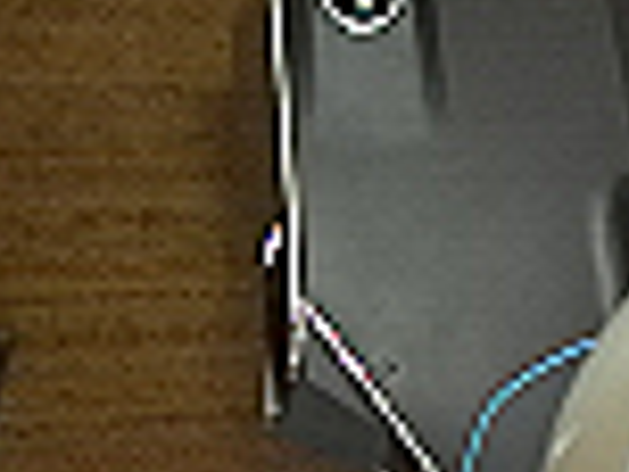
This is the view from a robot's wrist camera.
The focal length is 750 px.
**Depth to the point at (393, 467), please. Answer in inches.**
Its depth is about 17.1 inches.

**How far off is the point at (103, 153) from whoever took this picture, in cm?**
Estimated at 71.5 centimeters.

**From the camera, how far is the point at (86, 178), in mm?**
Depth: 713 millimeters.

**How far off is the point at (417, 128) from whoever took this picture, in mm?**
458 millimeters.

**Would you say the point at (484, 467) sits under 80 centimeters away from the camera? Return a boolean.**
True

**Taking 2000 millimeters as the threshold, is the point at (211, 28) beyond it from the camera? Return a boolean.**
False

